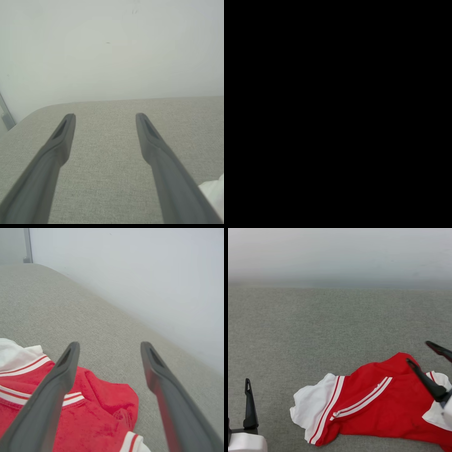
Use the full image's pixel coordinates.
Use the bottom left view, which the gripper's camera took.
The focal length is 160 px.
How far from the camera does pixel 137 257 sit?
0.564 m

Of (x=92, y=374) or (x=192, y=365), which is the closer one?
(x=92, y=374)

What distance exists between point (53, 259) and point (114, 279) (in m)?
0.450

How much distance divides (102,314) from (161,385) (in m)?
0.389

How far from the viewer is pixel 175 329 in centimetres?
59.9

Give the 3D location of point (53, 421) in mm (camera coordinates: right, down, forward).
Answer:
(-26, 36, 67)

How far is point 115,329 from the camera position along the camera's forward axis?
0.405 meters

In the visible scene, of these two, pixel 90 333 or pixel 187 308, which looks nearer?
pixel 90 333

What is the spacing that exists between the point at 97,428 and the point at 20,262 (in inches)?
45.25

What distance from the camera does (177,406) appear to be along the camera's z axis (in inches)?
2.58

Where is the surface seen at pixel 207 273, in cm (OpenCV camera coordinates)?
(28.6, -20.1, 45.7)

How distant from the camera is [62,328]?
35.9 centimetres

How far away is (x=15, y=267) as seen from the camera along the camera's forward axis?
0.575 meters

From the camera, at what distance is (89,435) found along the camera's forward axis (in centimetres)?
18.1

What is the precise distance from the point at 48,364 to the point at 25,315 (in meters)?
0.170

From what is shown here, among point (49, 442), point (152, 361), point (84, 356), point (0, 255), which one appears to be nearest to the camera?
point (49, 442)

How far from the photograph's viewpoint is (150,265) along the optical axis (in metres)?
0.552

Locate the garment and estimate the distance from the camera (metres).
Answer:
(84,409), 0.207 metres
